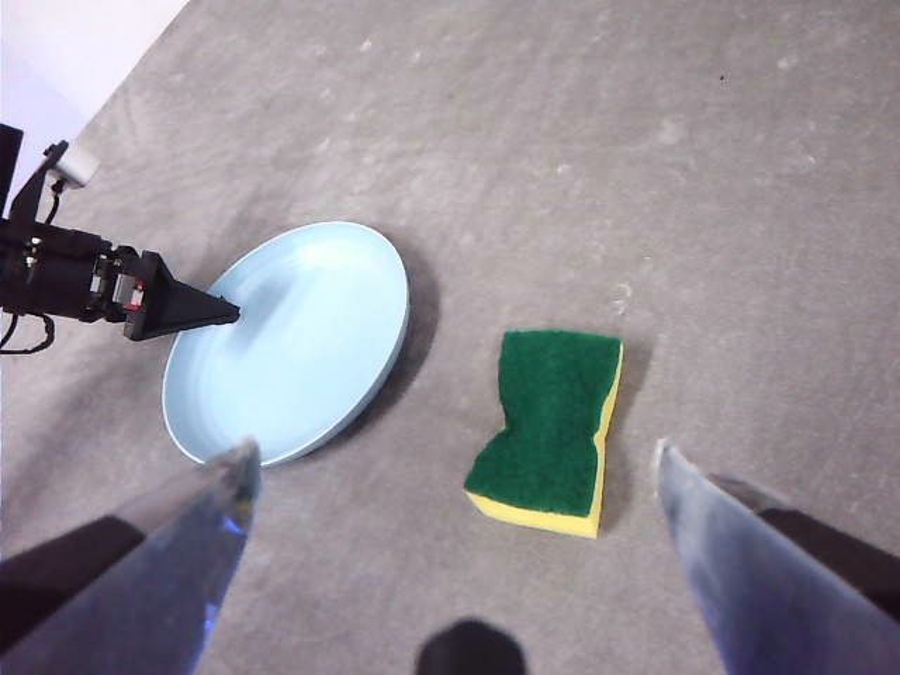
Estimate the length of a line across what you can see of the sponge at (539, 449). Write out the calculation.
Physical span ≈ 10.5 cm
Endpoints: (529, 526), (557, 329)
Apparent span = √((557 - 529)² + (526 - 329)²) = 199 px
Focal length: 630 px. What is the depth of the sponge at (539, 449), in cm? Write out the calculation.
Distance = focal length × physical span / apparent span = 630 × 10.5 / 199 = 33.2 cm
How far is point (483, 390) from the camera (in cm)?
39.1
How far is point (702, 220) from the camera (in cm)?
39.2
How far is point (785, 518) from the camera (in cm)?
8.6
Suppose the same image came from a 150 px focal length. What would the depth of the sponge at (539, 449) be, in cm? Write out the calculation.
Distance = focal length × physical span / apparent span = 150 × 10.5 / 199 = 7.9 cm
